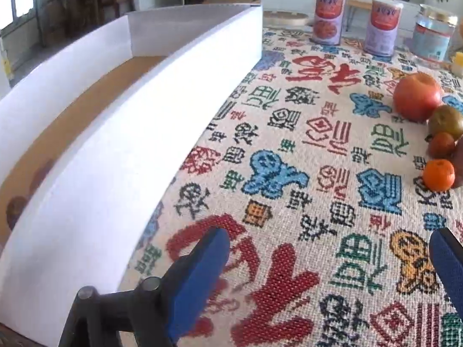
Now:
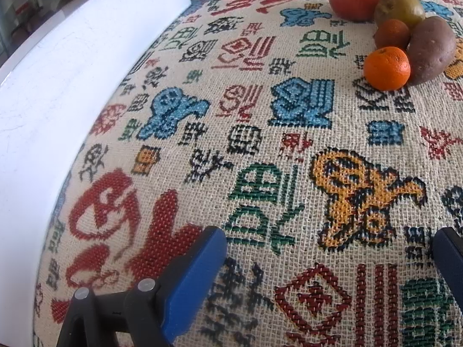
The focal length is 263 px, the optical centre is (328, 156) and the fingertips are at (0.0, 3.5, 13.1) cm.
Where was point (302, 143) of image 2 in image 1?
[383, 223]
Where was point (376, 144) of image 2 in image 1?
[429, 230]
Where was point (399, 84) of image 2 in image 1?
[445, 188]
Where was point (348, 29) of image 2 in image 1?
[406, 128]
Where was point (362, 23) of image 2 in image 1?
[415, 123]
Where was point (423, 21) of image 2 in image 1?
out of view
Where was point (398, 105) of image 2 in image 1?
[442, 202]
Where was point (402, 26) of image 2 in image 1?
[450, 140]
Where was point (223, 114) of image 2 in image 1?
[322, 189]
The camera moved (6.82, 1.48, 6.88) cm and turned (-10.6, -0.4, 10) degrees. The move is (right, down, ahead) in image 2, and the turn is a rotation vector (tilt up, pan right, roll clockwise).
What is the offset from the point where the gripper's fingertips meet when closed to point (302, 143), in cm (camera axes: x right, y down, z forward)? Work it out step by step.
Same point in image 1: (383, 223)
Lens distortion: small
With the camera's turn undone = (383, 223) rotated by (10.6, 0.4, -10) degrees = (390, 163)
Parallax in x = 390 - 302 = 88 px
Pixels from centre = 390 - 328 = 62 px
Depth = (focal length * move right - pixels from centre * move ahead) / parallax = (263 * 6.82 - 62 * 6.88) / 88 = (1793.66 - 426.56) / 88 = 1367.1 / 88 = 15.5 cm
Right of the camera = (x - centre x) * depth / focal length = (302 - 328) * 15.5 / 263 = -1.5 cm
Down from the camera = (y - centre y) * depth / focal length = (143 - 156) * 15.5 / 263 = -0.8 cm
Offset = (right, down, depth) - fingertips = (-1.5, -0.8, 15.5) - (0.0, 3.5, 13.1) = (-1.5, -4.3, 2.4) cm
Is that point where the fingertips would close? no
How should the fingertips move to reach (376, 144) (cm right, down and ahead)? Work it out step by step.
Same point in image 1: (429, 230)
Lens distortion: too large to triangulate
Depth: about 14.7 cm
Right of the camera = (x - centre x) * depth / focal length = (376 - 328) * 14.7 / 263 = 2.7 cm
Down from the camera = (y - centre y) * depth / focal length = (144 - 156) * 14.7 / 263 = -0.7 cm
Offset = (right, down, depth) - fingertips = (2.7, -0.7, 14.7) - (0.0, 3.5, 13.1) = (2.7, -4.2, 1.6) cm
Is that point where the fingertips would close? no
